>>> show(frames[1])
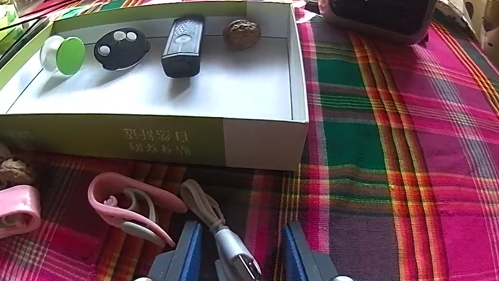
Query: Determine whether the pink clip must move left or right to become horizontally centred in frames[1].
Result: Right
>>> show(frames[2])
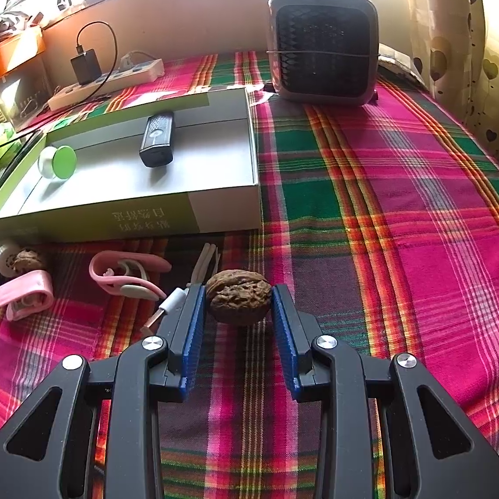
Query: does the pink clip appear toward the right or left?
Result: Left
